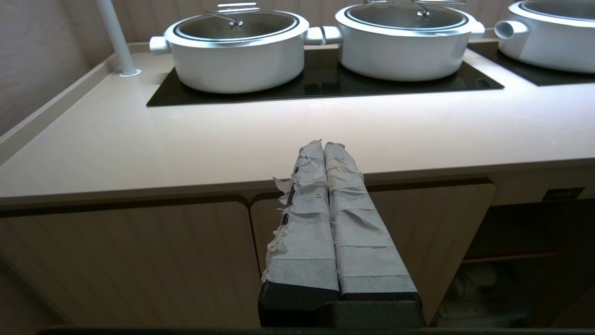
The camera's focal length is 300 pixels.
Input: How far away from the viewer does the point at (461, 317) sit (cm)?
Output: 88.7 cm
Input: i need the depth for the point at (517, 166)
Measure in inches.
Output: 18.0 in
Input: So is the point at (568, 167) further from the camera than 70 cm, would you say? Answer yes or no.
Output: No
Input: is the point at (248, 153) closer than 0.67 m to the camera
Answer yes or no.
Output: Yes
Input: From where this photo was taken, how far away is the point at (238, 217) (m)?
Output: 0.456 m
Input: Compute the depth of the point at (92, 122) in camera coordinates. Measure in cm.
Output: 57.3 cm
